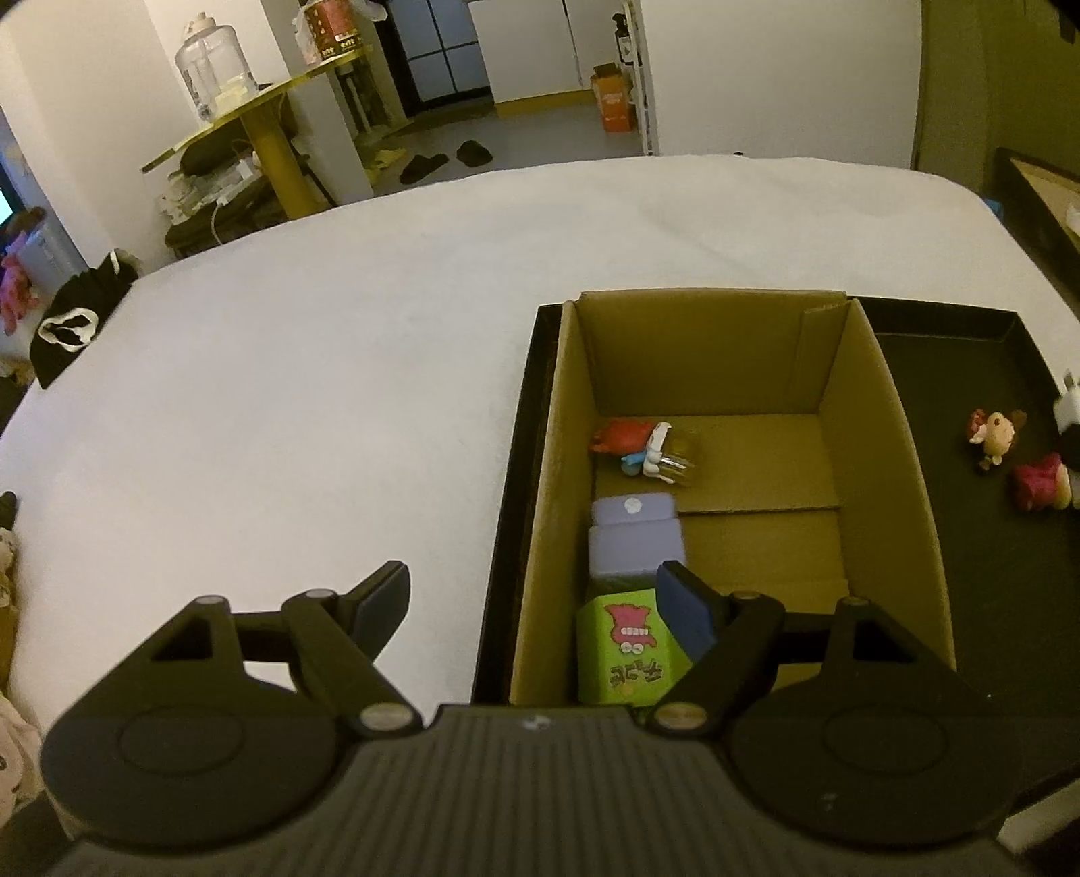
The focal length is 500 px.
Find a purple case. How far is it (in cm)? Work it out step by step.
Location: (635, 506)
Edges: (592, 512), (675, 504)
Size in the image = sqrt((675 - 592)**2 + (512 - 504)**2) = 83 px
Real size ~ 3.8 cm
Distance = focal length * real size / size in the image = 500 * 3.8 / 83 = 22.9 cm
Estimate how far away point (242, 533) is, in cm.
31.8
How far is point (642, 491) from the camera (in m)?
0.263
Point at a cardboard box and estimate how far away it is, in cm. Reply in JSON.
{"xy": [609, 86], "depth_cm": 158.9}
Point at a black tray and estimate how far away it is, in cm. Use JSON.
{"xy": [958, 360], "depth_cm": 27.3}
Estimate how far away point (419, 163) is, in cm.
177.6
